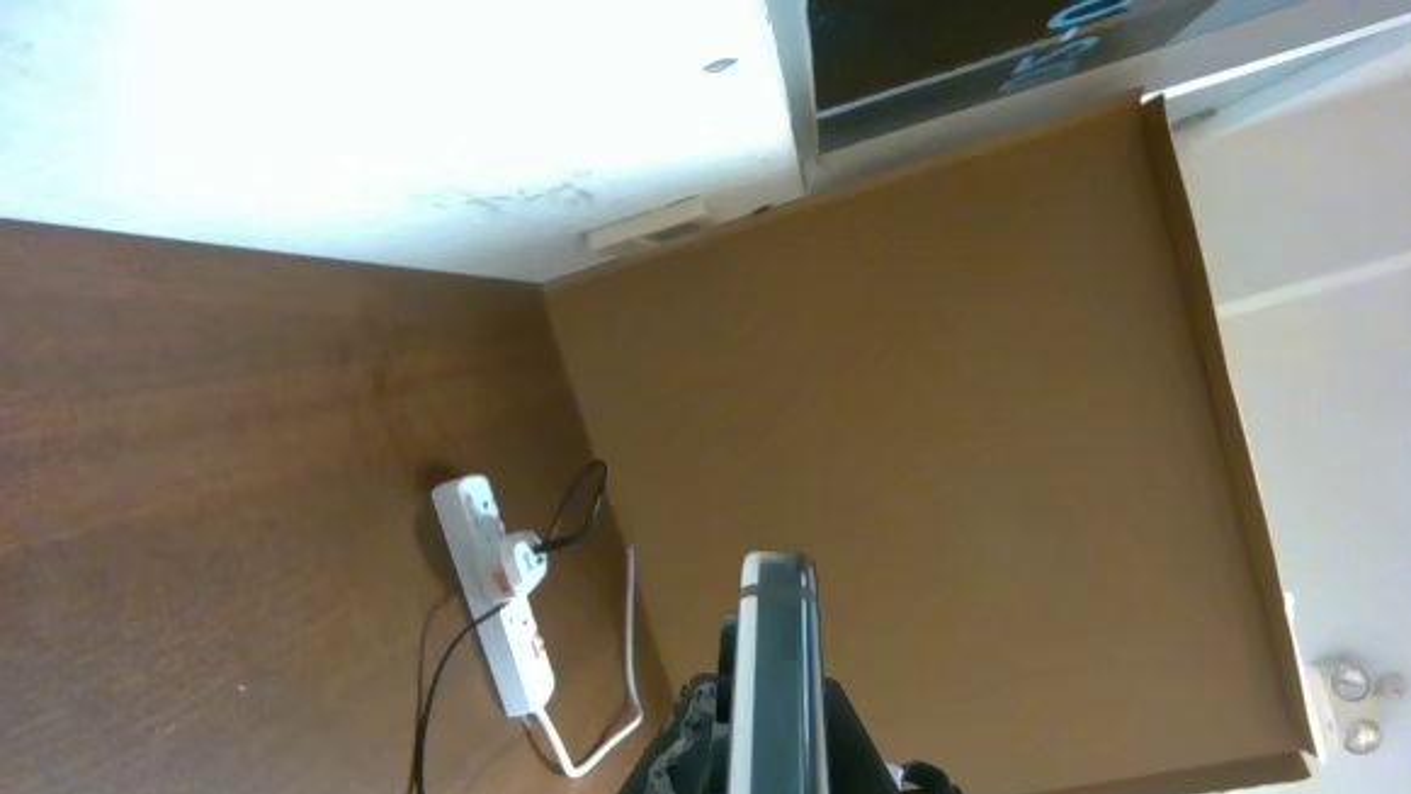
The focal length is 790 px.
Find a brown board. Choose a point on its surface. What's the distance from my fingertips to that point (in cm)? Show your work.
Where the fingertips would meet: pixel (772, 717), depth ≈ 9.5 cm
Brown board: pixel (904, 387), depth ≈ 97.2 cm
Ahead = object depth - fingertip depth = 97.2 - 9.5 = 87.7 cm
Right of the fingertips ≈ 15.4 cm
Down from the fingertips ≈ -9.7 cm
Distance = sqrt(ahead^2 + right^2 + down^2) = sqrt(87.7^2 + 15.4^2 + (-9.7)^2) = 89.6 cm
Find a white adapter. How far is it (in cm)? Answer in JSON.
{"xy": [499, 559], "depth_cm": 63.3}
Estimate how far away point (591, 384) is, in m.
1.03
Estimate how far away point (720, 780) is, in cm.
6.9
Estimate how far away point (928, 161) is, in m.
0.94
